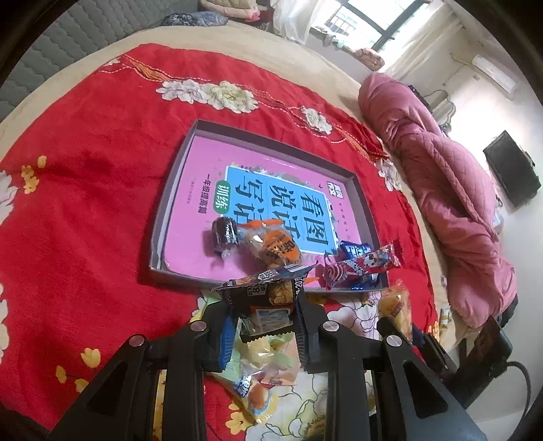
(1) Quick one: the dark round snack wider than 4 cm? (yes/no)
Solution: no
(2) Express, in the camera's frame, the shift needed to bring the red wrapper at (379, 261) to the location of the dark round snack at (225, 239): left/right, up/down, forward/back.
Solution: 17.9 cm to the left, 2.9 cm up, 3.5 cm back
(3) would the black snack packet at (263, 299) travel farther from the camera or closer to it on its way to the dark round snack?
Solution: farther
